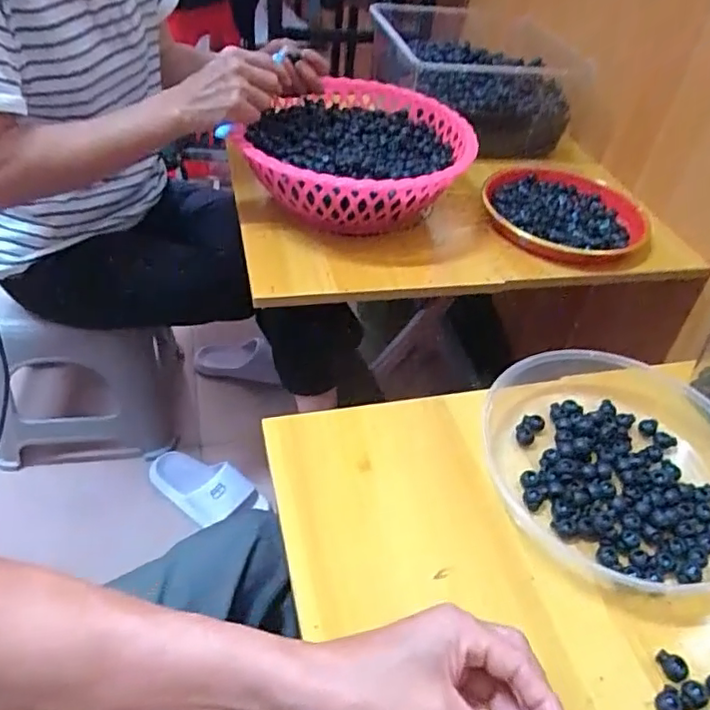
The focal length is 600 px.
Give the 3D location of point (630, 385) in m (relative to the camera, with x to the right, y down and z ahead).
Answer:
(0.268, 0.030, 0.585)

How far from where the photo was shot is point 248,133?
0.739 meters

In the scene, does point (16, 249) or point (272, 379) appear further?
point (272, 379)

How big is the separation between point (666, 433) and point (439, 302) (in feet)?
1.586

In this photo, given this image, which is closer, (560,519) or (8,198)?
(560,519)

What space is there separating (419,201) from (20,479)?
84.9 centimetres

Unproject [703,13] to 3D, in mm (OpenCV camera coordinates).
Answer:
(467, -458, 805)

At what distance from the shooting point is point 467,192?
85.7 cm

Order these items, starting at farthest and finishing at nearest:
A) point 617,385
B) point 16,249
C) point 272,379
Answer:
point 272,379
point 16,249
point 617,385

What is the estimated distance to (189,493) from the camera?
38.92 inches

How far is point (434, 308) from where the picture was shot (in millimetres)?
983

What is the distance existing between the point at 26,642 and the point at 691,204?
980mm

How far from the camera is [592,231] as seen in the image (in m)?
0.794

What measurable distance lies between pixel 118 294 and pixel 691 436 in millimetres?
711

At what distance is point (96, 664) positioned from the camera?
1.054ft

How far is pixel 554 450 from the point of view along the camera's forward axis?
512 mm

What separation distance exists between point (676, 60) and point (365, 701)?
952 mm

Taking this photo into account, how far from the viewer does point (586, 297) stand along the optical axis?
36.55 inches

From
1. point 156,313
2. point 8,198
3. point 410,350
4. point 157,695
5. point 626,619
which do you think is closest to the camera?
point 157,695

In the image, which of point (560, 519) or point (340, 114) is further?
point (340, 114)

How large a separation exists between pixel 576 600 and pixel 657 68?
819 mm

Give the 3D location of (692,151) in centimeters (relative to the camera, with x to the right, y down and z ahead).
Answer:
(48.2, -29.1, 85.8)

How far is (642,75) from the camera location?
918 millimetres
